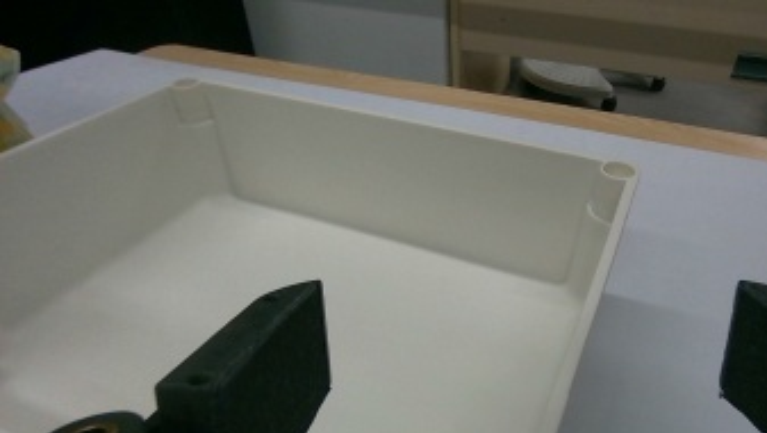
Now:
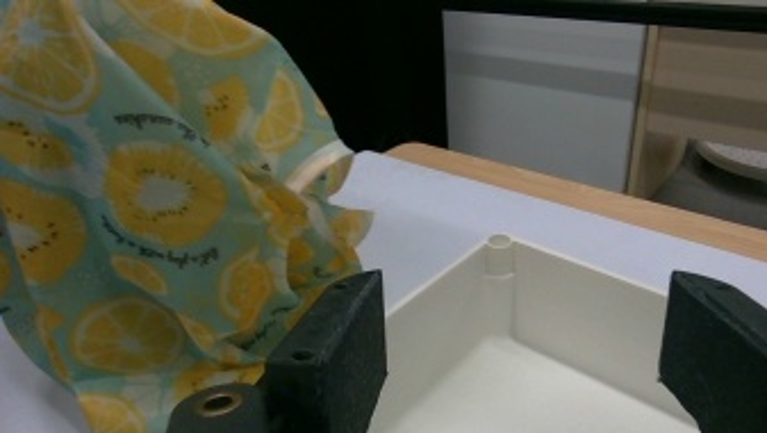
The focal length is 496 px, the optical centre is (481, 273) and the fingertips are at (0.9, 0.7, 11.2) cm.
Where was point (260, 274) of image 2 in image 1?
out of view
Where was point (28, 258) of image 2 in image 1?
out of view
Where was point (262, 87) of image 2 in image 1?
out of view
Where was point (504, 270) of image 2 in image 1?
[200, 116]
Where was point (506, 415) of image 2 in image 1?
[215, 260]
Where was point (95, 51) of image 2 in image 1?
out of view
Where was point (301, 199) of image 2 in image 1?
out of view
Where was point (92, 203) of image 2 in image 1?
out of view
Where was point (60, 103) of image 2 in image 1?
out of view
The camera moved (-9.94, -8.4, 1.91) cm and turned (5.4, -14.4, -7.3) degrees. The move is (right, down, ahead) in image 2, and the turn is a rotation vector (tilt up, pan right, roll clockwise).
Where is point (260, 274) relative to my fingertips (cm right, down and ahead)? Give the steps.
Same point in image 1: out of view, so can't triangulate
Depth: about 22.9 cm
Right of the camera = (x - centre x) * depth / focal length = (260 - 481) * 22.9 / 496 = -10.2 cm
Down from the camera = (y - centre y) * depth / focal length = (274 - 273) * 22.9 / 496 = 0.0 cm
From the fingertips = (right, down, depth) - fingertips = (-10.2, 0.0, 22.9) - (0.9, 0.7, 11.2) = (-11.1, -0.7, 11.7) cm
If I closed now, would that point be between the fingertips? no
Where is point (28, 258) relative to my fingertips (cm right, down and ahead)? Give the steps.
Same point in image 1: out of view, so can't triangulate
Depth: about 21.1 cm
Right of the camera: about -19.5 cm
Down from the camera: about -0.6 cm
From the fingertips = (right, down, depth) - fingertips = (-19.5, -0.6, 21.1) - (0.9, 0.7, 11.2) = (-20.4, -1.3, 9.9) cm
If I closed now, would that point be between the fingertips? no
